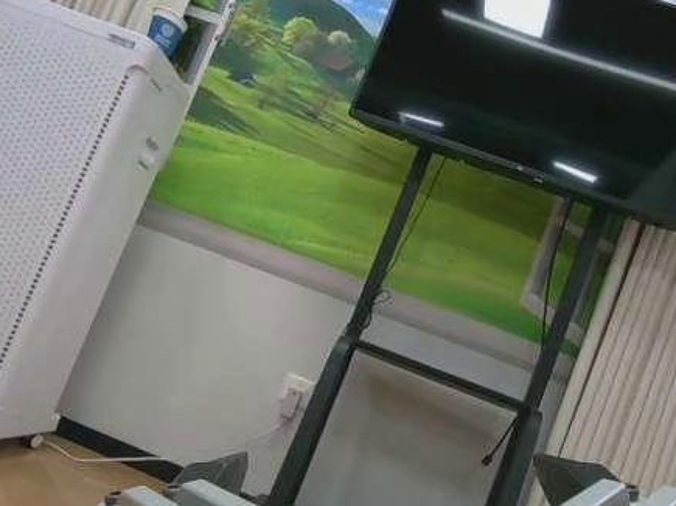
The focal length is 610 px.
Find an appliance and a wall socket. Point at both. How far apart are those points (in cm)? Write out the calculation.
Appliance: pixel (585, 89), depth: about 159.0 cm
Wall socket: pixel (296, 390), depth: about 176.8 cm
Offset across the image: about 112.4 cm
Depth offset = 176.8 - 159.0 = 17.8 cm
Straight-line distance = sqrt(offset across the image^2 + depth offset^2) = sqrt(112.4^2 + 17.8^2) = 113.8 cm
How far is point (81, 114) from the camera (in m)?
1.392
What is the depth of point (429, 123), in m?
1.607
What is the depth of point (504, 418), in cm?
176.8
